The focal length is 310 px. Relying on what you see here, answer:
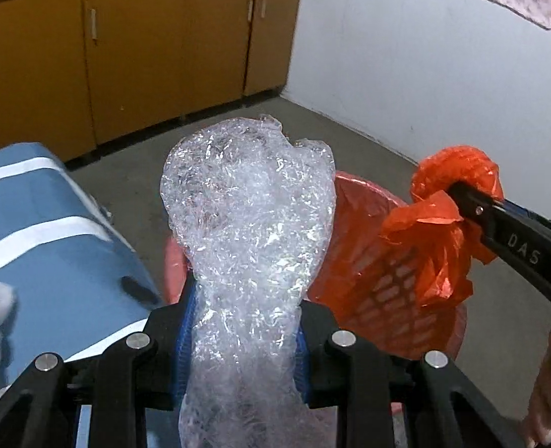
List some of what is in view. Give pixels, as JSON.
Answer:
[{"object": "crumpled clear plastic wrap", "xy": [247, 229]}]

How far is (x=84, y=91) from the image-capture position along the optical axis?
85.0 centimetres

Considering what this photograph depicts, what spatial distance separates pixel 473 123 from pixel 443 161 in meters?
1.32

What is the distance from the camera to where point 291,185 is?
0.12m

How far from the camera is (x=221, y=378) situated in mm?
84

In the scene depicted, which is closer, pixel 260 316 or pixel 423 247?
pixel 260 316

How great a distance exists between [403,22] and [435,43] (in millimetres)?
175

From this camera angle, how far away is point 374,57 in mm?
1302

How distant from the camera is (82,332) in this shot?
16.4 cm

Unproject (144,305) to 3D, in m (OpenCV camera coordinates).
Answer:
(-0.089, 0.058, 0.197)

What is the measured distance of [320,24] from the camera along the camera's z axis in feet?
4.50

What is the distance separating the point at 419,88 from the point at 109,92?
4.351ft

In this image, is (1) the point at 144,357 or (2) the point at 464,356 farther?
(2) the point at 464,356

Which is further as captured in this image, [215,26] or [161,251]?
[215,26]

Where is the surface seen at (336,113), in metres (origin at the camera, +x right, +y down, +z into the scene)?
(0.343, -0.593, 1.601)

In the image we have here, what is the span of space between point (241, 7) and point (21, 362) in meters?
1.45

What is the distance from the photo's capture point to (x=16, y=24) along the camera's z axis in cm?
51.6

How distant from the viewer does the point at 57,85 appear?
29.74 inches
